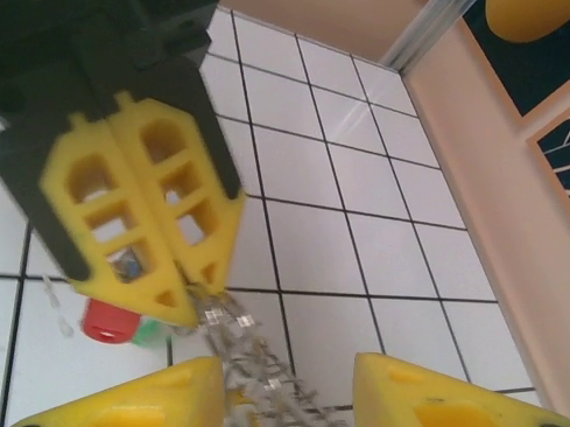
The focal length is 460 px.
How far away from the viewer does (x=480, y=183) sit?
64.7 centimetres

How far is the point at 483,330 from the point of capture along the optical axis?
20.05 inches

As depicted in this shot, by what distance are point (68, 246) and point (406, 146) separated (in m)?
0.59

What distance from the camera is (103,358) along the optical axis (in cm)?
30.5

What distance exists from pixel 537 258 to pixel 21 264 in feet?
1.80

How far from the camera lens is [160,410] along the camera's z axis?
69 millimetres

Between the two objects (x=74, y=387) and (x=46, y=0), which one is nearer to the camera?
(x=46, y=0)

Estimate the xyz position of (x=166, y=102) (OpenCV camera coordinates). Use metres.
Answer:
(-0.029, -0.027, 0.113)

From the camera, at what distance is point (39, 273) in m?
0.31

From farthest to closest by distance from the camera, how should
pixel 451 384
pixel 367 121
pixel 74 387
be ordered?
pixel 367 121, pixel 74 387, pixel 451 384

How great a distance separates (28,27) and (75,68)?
12 mm

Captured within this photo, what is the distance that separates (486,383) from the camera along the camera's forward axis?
468 mm

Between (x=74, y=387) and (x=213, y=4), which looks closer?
(x=213, y=4)

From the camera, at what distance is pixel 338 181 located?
52.7cm

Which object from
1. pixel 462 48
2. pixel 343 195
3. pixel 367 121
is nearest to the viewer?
pixel 343 195

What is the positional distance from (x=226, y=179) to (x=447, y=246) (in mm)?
487

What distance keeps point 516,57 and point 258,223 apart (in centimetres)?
44.8

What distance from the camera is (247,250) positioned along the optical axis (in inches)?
16.23

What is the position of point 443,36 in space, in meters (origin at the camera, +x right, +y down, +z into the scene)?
(0.257, -0.287, 0.744)

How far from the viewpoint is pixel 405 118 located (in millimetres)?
685

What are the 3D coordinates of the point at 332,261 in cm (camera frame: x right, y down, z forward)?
(4.7, 4.8, 45.5)
